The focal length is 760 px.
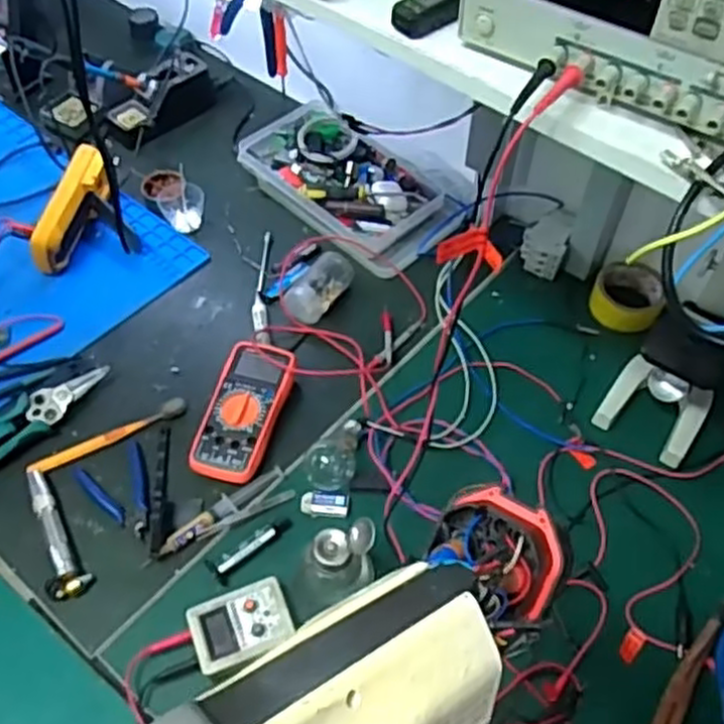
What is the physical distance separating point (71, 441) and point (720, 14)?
78.1 centimetres

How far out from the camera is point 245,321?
104.0cm

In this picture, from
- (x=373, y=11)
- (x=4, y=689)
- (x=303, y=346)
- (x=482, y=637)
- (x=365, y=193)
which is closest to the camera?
(x=482, y=637)

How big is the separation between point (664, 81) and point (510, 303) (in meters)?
0.576

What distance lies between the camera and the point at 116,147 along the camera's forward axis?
1230 mm

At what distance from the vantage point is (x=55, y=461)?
0.880m

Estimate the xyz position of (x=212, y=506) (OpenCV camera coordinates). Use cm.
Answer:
(-16.5, 16.0, 84.2)

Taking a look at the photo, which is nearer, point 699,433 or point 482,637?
point 482,637

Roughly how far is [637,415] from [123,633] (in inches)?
25.02

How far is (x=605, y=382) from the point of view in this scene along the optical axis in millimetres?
968

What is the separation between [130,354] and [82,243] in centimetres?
23.3

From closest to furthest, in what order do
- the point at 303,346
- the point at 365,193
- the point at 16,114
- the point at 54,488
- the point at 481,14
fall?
the point at 481,14
the point at 54,488
the point at 303,346
the point at 365,193
the point at 16,114

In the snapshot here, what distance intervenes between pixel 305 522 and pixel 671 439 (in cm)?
44.5

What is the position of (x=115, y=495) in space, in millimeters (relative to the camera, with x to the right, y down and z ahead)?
(-279, 151, 864)

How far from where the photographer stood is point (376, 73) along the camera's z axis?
52.10 inches

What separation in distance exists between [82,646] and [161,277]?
514 mm

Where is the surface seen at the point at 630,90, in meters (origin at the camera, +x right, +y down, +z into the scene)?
(0.170, -0.172, 0.482)

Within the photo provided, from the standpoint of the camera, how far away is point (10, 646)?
0.755 m

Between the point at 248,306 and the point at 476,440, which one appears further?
the point at 248,306

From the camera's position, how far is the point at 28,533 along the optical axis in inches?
32.33

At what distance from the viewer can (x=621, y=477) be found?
0.880 m

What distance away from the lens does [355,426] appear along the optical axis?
903 mm

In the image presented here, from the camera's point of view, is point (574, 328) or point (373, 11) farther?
point (574, 328)
